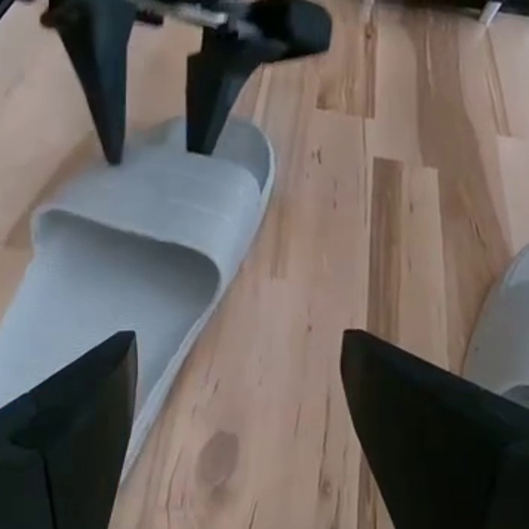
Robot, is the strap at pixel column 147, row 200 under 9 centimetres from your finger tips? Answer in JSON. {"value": false}
